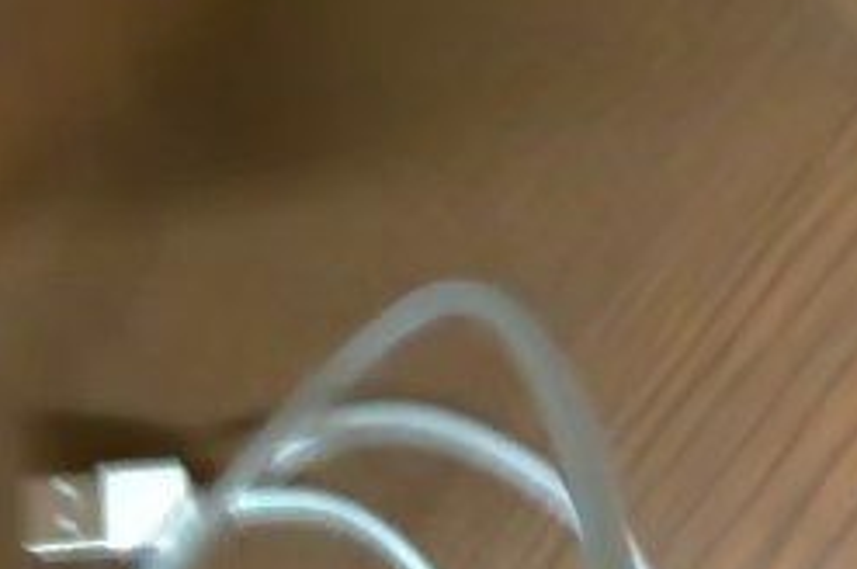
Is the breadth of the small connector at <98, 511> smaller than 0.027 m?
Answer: Yes.
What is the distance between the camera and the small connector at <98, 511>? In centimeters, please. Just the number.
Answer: 20.4
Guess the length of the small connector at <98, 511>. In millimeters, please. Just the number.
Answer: 30
